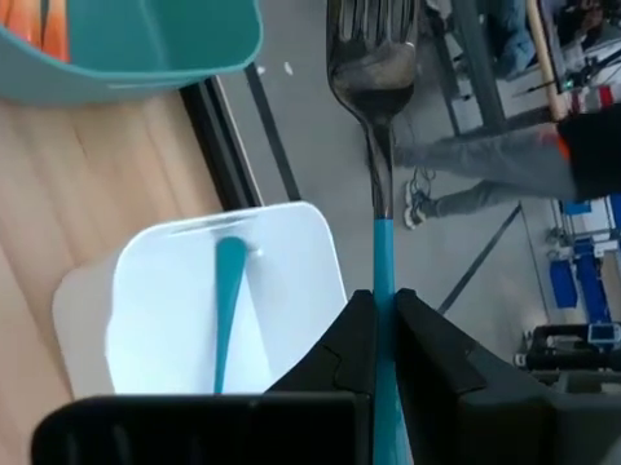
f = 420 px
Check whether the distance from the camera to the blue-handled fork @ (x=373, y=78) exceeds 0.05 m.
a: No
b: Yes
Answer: b: Yes
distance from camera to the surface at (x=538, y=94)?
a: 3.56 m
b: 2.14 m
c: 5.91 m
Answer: b: 2.14 m
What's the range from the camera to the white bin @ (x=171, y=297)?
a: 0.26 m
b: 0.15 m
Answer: a: 0.26 m
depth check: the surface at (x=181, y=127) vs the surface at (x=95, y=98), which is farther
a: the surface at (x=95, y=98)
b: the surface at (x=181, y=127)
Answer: b: the surface at (x=181, y=127)
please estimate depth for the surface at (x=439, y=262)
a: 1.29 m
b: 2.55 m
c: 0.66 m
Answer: b: 2.55 m
